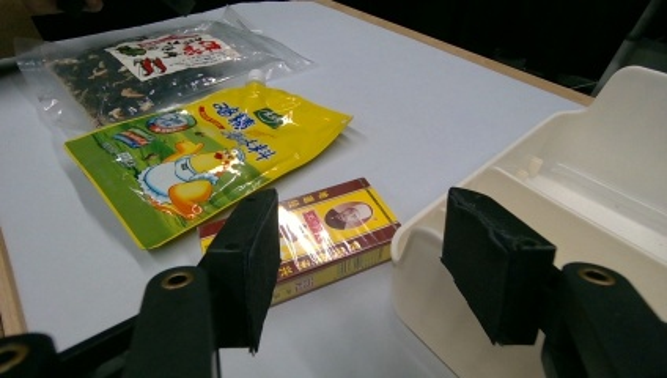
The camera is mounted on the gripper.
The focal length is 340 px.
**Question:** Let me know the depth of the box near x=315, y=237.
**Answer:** Roughly 0.212 metres.

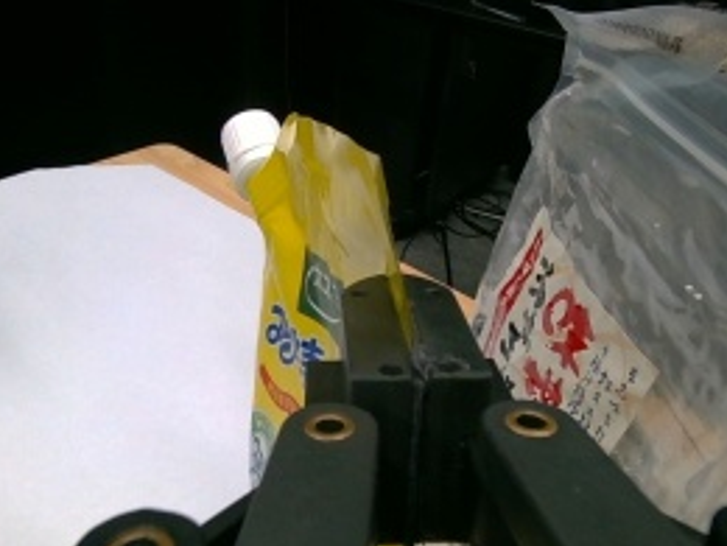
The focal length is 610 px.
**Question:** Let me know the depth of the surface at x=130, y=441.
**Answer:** Roughly 0.380 metres.

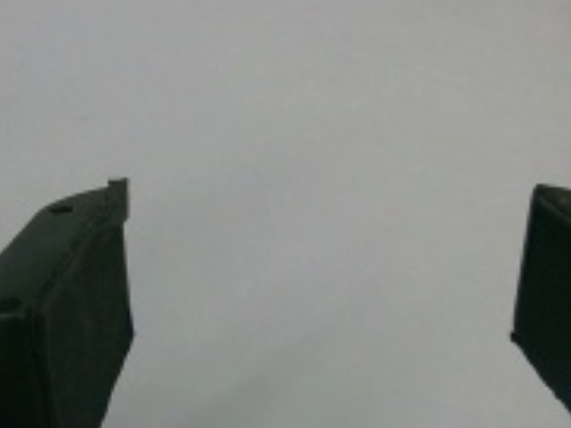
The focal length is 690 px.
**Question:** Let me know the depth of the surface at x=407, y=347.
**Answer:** Roughly 0.198 metres.

